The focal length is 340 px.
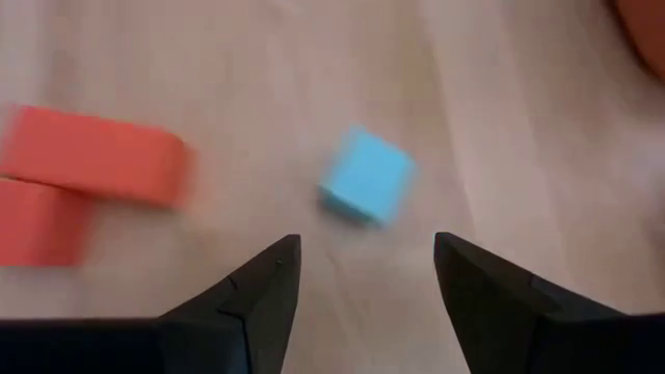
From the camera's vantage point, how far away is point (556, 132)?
0.591ft

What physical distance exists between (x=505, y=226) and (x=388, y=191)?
0.074 meters

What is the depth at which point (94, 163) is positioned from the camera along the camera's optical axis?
0.125 metres

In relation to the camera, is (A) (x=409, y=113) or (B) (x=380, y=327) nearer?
(B) (x=380, y=327)

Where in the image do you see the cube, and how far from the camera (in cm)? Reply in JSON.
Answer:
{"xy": [366, 189], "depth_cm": 13.5}

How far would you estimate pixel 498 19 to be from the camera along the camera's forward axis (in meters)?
0.190

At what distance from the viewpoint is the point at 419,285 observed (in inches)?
6.23

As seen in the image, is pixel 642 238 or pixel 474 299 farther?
pixel 642 238

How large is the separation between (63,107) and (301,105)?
11.2 cm

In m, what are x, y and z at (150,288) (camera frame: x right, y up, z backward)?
(-0.081, -0.043, -0.147)

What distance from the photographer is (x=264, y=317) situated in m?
0.071

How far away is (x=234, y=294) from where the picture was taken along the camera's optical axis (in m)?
0.067

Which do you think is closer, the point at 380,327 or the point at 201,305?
the point at 201,305

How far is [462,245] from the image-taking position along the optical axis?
9.4 cm

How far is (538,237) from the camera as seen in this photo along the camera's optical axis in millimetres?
168

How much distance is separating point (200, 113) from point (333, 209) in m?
0.080

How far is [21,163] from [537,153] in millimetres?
229

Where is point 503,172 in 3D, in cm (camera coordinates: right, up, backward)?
(8.7, 0.8, -17.3)
